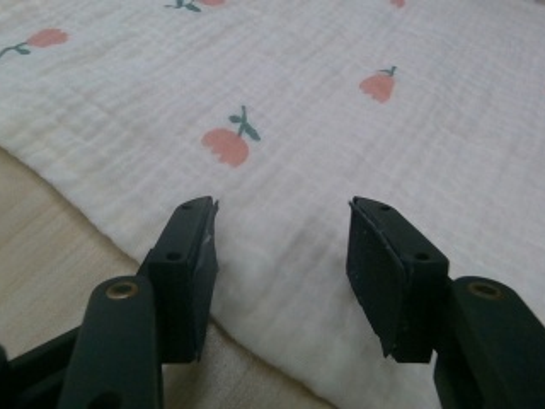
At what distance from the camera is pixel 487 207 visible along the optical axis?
148 mm

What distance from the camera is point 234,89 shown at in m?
0.157

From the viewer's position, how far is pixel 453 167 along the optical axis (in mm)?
156

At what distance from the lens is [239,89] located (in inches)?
6.22

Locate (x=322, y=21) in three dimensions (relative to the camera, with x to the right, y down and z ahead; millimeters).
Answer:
(26, -97, 197)

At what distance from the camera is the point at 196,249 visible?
0.246 ft

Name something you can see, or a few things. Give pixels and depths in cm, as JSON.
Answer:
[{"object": "hem", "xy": [249, 343], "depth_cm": 10.5}]

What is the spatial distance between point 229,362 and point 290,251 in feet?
0.129

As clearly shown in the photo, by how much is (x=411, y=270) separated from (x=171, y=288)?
0.045m

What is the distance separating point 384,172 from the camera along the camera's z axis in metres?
0.147

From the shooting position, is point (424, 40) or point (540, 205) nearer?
point (540, 205)

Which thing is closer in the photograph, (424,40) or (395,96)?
(395,96)

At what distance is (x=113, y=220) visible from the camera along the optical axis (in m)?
0.116

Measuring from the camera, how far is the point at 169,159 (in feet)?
0.434

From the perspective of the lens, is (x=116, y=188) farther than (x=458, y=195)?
No

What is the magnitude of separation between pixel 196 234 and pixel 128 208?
5.1 cm

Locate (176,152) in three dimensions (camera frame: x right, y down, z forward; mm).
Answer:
(-36, -19, 134)

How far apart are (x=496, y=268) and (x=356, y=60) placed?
11.1 centimetres
